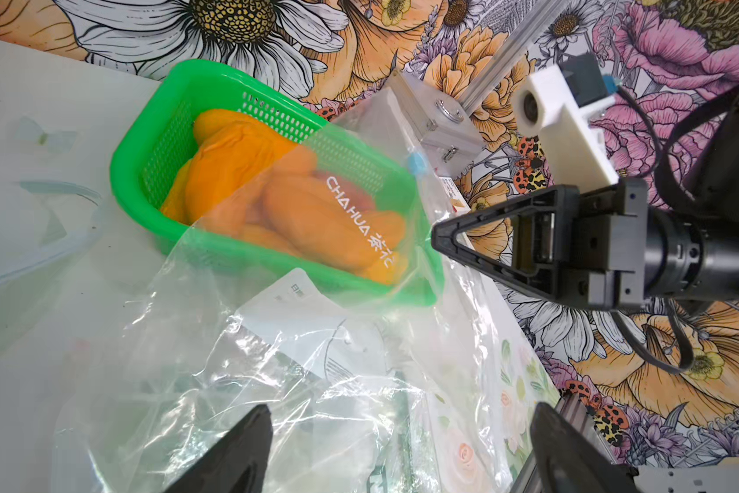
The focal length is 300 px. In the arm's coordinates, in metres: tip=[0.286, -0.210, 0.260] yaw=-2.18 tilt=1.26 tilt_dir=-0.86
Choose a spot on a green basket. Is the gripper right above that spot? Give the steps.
Green basket: at (204, 85)
Going straight down, the gripper lands at: (219, 485)
Offset right in the image ≈ -0.166 m
Offset up in the image ≈ 0.364 m
Image right, in the arm's axes = (cos(yaw), sin(yaw)) = (cos(-2.18), sin(-2.18)) = (-0.572, -0.820)
Image up, in the arm's axes = (-sin(yaw), cos(yaw)) = (0.820, -0.572)
Move = offset right × image right + offset up × image up = -0.166 × (-0.572, -0.820) + 0.364 × (0.820, -0.572) = (0.393, -0.072) m
Goal = tip + move = (0.286, -0.210) + (0.393, -0.072) = (0.679, -0.282) m
Length of the move = √(0.393² + (-0.072)²) = 0.400 m
Lined up (within 0.02 m)? 0.400 ≥ 0.02, so no
